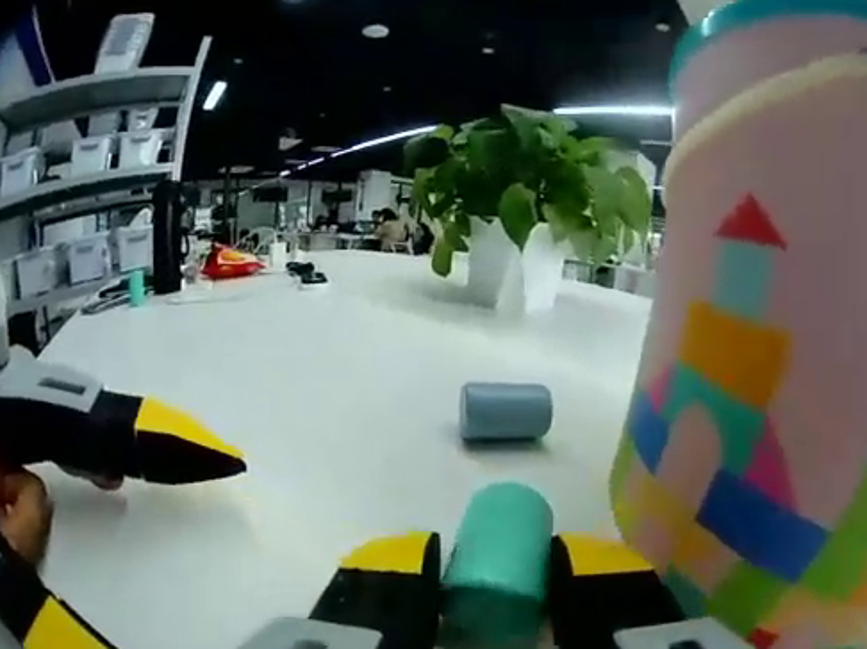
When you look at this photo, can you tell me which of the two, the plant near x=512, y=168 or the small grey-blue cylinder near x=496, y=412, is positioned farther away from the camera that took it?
The plant.
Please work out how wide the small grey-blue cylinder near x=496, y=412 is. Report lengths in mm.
About 28 mm.
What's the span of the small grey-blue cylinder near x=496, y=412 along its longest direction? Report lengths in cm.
About 4.6 cm.
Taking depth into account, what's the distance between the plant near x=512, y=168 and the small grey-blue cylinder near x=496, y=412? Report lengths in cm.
About 35.5 cm.
